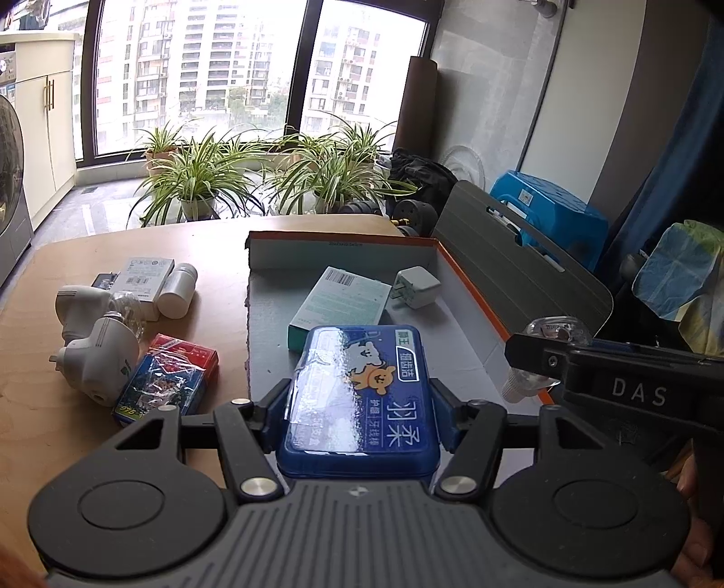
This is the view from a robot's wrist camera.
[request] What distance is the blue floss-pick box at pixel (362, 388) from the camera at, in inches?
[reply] around 5.1 in
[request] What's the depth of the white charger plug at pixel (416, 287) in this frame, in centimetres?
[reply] around 35.0 cm
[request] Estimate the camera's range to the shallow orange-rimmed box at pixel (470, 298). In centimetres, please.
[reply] around 34.0 cm
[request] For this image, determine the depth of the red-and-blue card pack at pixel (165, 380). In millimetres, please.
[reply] around 217 mm
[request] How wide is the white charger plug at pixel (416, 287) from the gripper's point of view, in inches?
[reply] around 2.0 in
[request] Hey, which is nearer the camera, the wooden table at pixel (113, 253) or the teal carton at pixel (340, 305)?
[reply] the teal carton
